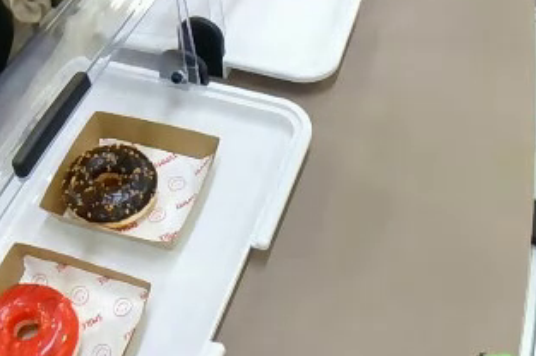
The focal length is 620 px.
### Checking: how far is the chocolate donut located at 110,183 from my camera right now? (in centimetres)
about 59.4 cm

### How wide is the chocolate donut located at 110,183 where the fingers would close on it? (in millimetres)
about 92 mm

